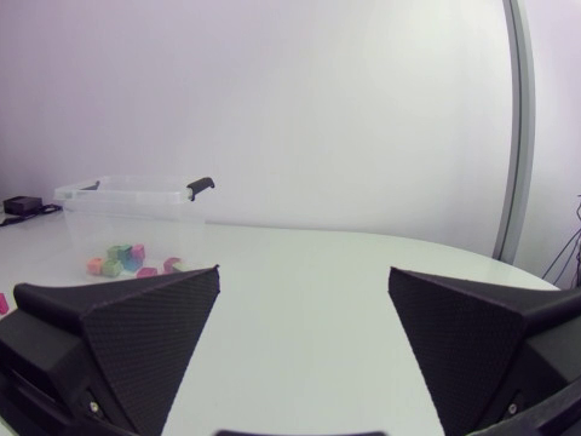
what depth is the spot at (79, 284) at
403 millimeters.
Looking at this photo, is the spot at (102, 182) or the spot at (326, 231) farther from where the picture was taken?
The spot at (326, 231).
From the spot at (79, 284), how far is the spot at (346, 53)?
865 millimeters.
